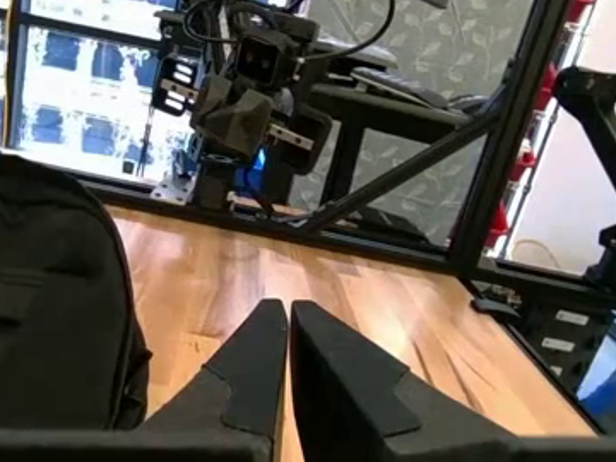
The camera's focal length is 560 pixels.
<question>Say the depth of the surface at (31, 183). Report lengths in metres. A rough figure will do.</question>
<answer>0.31</answer>
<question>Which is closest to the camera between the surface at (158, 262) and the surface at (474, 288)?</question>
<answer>surface at (158, 262)</answer>
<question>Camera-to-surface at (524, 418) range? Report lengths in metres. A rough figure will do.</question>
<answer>0.47</answer>
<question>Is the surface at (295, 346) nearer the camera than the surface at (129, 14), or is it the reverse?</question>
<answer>surface at (295, 346)</answer>
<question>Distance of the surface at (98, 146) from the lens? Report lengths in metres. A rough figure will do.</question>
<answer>2.89</answer>
